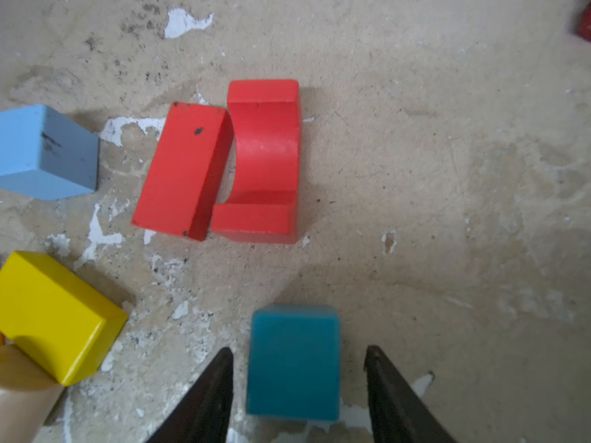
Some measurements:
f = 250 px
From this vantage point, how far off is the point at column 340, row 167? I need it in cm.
12.3

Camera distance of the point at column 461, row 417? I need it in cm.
9.7

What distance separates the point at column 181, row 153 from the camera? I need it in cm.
11.7

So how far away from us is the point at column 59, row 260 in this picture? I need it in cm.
12.9

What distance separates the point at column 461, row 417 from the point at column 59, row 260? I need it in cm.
19.6

